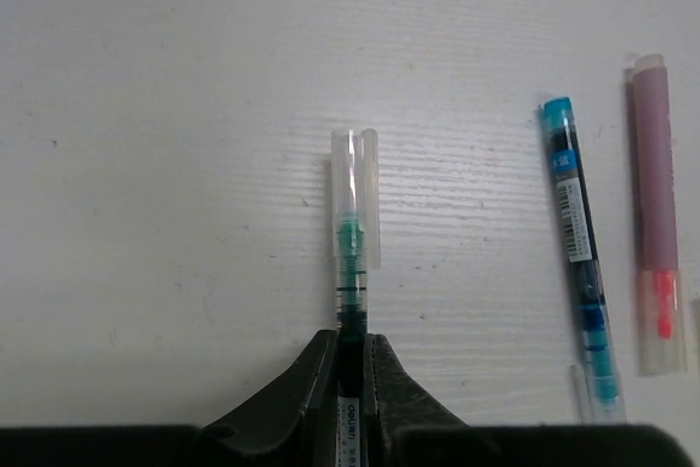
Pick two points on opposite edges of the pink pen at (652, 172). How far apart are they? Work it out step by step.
Real size ~ 12.2 cm
Endpoints: (646, 56), (664, 372)
Size in the image = sqrt((664 - 646)**2 + (372 - 56)**2) = 317 px
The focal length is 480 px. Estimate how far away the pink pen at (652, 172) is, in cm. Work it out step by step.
Depth = focal length * real size / size in the image = 480 * 12.2 / 317 = 18.5 cm
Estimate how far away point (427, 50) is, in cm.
17.1
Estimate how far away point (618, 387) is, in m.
0.176
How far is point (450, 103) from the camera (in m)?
0.172
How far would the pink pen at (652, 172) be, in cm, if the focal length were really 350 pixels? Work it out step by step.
Depth = focal length * real size / size in the image = 350 * 12.2 / 317 = 13.5 cm
